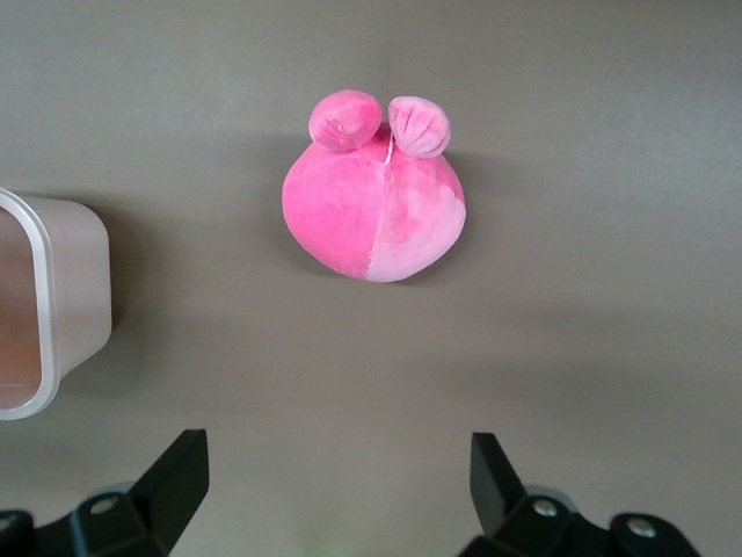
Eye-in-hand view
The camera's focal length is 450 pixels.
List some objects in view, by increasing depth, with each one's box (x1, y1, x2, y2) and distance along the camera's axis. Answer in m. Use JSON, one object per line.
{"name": "pink plush toy", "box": [283, 91, 466, 282], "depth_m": 0.390}
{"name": "white plastic container", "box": [0, 188, 111, 420], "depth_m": 0.434}

